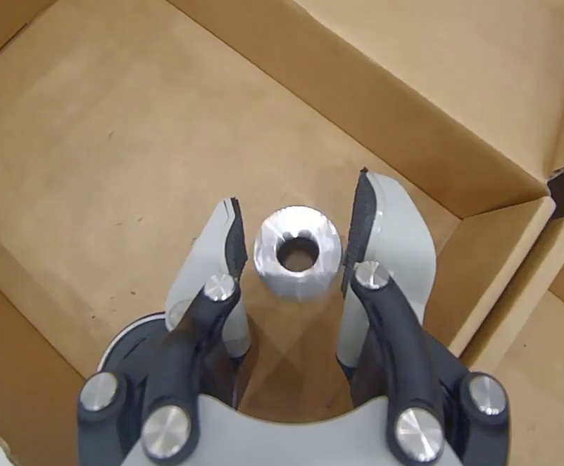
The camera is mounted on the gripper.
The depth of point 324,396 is eighteen centimetres.
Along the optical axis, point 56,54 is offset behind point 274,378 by three centimetres.
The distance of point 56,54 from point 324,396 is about twenty-seven centimetres.
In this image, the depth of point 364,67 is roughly fourteen centimetres.
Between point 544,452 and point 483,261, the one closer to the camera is point 483,261.
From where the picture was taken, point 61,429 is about sixteen centimetres away.
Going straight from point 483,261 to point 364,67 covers ten centimetres.
